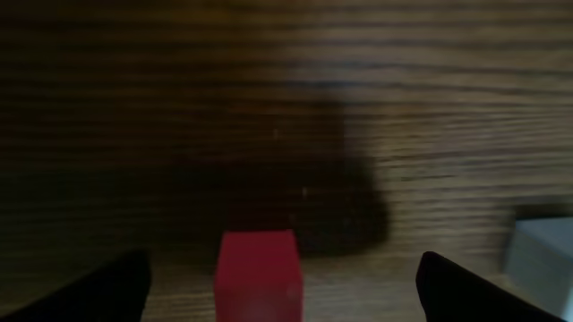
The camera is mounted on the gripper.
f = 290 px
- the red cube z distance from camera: 8.7 centimeters
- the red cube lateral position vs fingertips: 0.6 centimeters to the left
